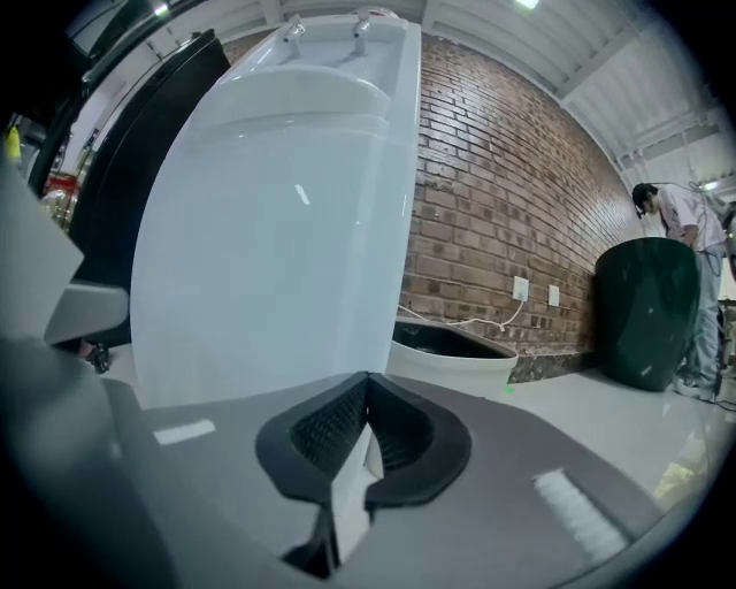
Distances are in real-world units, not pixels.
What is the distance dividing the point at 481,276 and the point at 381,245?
562 mm

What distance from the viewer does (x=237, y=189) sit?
0.110 metres

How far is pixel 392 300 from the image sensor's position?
11.7 centimetres

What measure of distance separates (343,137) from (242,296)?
0.488ft

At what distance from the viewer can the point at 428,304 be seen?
52.4cm

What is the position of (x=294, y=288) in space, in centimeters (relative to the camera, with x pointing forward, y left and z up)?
(11.4, 5.1, 0.1)

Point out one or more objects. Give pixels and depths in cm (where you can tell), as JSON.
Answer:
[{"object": "door", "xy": [265, 288], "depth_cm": 11.3}, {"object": "person", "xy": [690, 230]}, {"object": "dark bin", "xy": [644, 311]}]

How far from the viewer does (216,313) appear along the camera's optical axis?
4.36 inches

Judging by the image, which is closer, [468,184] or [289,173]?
[289,173]

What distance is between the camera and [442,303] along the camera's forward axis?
52.7 cm

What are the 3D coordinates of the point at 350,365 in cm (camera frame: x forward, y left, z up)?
(11.6, 1.3, -5.3)

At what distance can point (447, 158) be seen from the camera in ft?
1.715

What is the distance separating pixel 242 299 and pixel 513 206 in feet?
2.864

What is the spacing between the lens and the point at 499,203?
536 mm

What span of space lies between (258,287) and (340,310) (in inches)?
2.48

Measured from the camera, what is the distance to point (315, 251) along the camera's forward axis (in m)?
0.115

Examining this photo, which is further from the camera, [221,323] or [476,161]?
[476,161]
